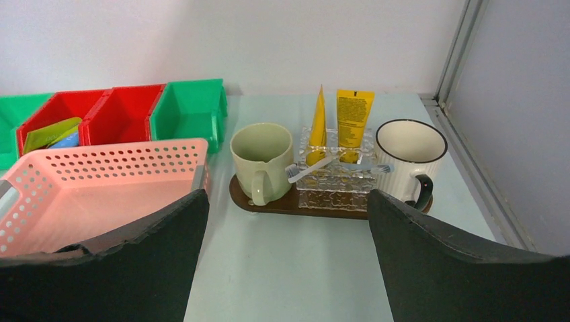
[INFO] claw tip to the yellow tube at (355, 100) distance: 24.6 cm
